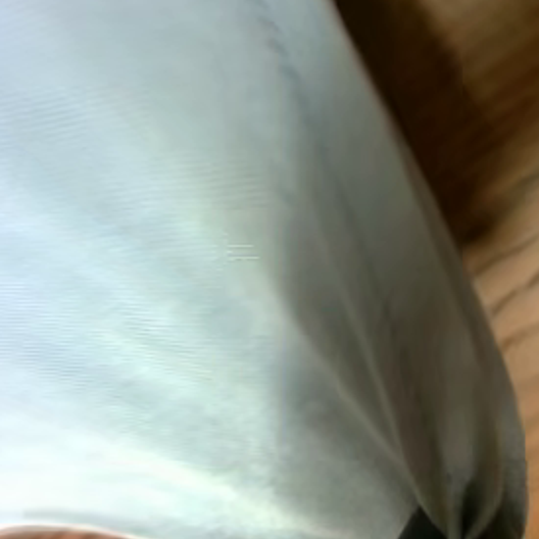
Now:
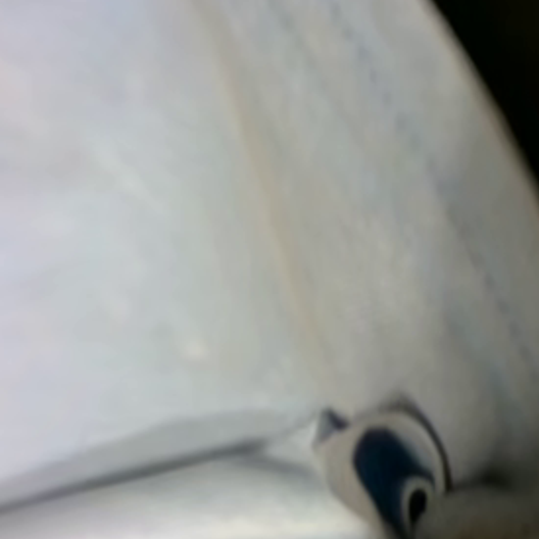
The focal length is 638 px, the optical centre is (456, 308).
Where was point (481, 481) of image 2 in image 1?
moved
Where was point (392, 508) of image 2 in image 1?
moved
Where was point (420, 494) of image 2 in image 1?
moved
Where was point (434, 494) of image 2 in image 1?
moved
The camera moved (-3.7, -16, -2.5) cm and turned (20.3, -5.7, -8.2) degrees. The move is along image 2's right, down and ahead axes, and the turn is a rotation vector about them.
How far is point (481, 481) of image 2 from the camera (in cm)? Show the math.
Match in image 1: it moved, so can't triangulate
Depth by eye ≈ 11.0 cm
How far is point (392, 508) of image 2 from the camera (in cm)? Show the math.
Match in image 1: it moved, so can't triangulate
Depth by eye ≈ 11.4 cm
